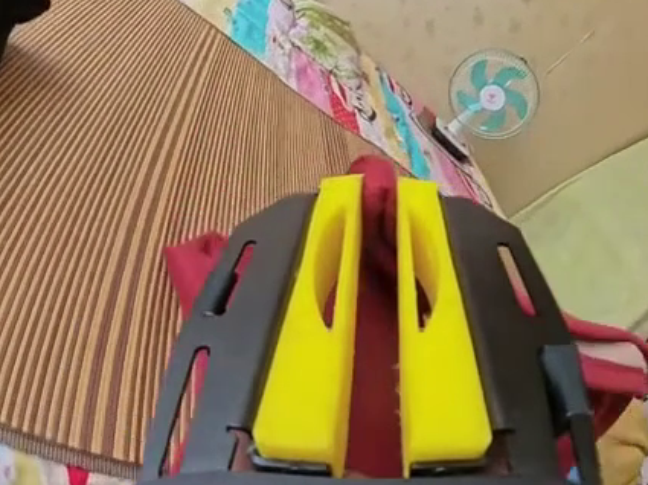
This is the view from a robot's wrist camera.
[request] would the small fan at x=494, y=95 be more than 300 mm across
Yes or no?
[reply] Yes
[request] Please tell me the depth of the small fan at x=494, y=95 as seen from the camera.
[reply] About 196.8 cm
